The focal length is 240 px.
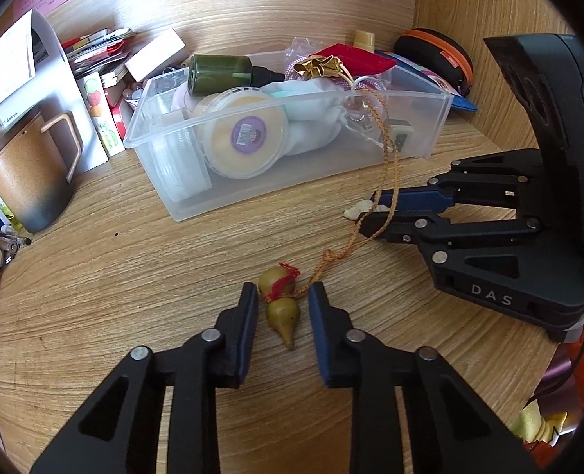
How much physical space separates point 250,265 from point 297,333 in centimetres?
4.9

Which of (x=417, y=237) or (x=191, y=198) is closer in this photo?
(x=417, y=237)

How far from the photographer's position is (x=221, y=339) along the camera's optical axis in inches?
2.97

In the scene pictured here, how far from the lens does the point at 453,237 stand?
3.69 inches

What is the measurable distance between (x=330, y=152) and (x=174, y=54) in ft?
0.73

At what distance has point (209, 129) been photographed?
114mm

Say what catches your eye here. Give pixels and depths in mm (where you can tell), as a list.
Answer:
- clear plastic bin (435, 133)
- brown mug (27, 180)
- small olive double-gourd charm (281, 309): 111 mm

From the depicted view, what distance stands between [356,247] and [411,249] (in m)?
0.04

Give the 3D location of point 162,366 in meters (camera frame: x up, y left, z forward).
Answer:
(-0.045, 0.044, 0.065)

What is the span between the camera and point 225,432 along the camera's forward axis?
0.276 feet

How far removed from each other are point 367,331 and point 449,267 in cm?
5.7

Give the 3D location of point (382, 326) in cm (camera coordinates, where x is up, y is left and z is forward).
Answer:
(-5.0, -5.0, 12.0)

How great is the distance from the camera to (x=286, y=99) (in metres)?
0.12

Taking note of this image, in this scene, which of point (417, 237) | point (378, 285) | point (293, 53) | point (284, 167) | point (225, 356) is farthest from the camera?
point (293, 53)

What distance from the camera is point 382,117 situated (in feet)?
0.51

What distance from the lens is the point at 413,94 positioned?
14.2 cm

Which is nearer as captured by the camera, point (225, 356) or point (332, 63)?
point (225, 356)

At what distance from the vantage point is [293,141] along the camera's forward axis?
0.479 ft
